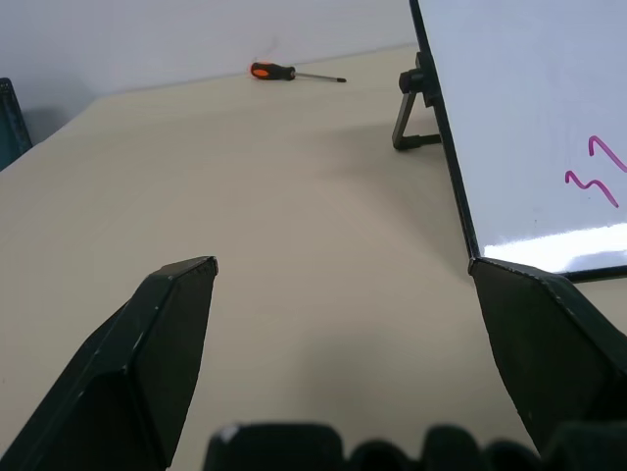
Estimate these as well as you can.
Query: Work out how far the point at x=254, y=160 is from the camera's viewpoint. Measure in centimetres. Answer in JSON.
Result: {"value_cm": 33.7}
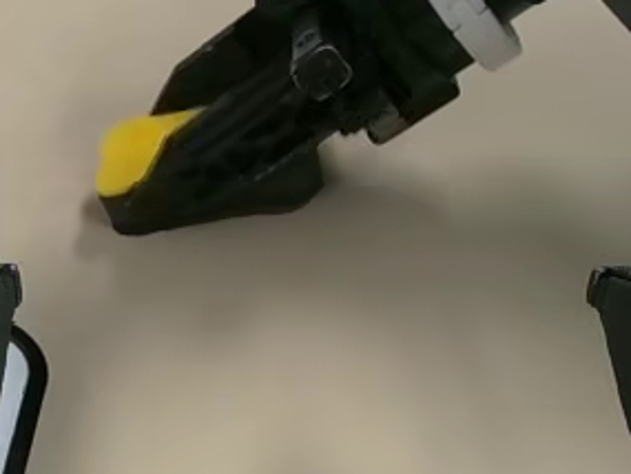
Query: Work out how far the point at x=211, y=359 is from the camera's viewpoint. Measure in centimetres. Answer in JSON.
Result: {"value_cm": 23.3}
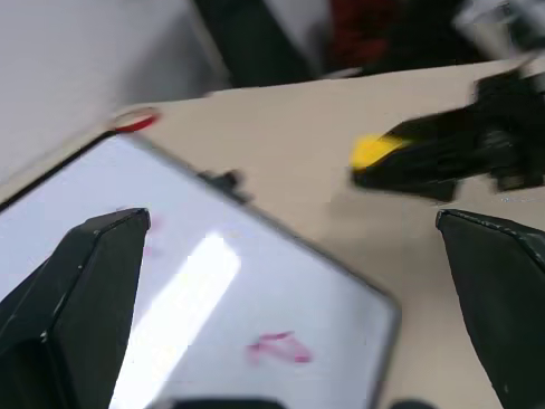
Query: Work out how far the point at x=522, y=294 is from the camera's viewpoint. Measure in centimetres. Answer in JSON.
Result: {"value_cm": 7.5}
